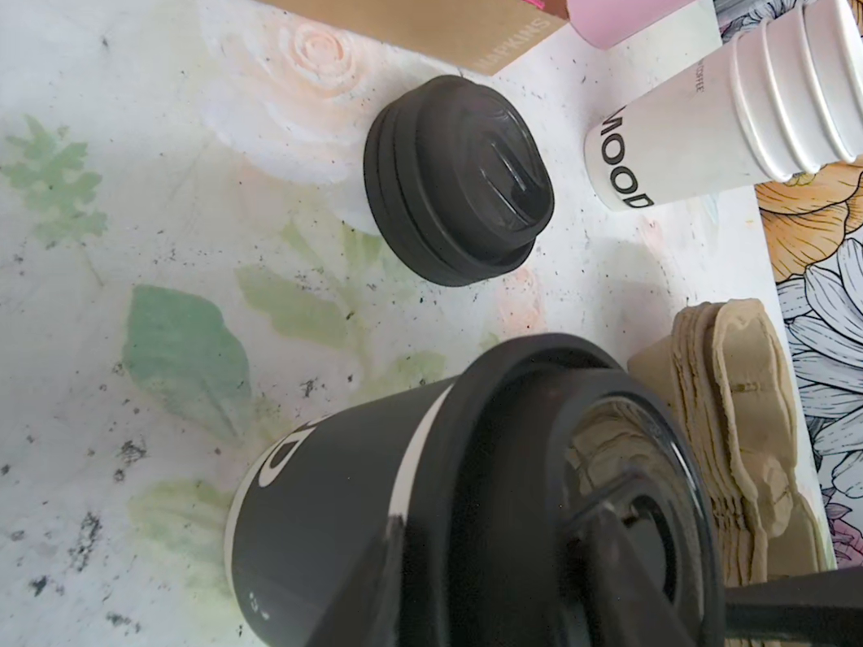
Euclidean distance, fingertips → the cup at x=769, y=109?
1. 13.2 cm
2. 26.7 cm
2
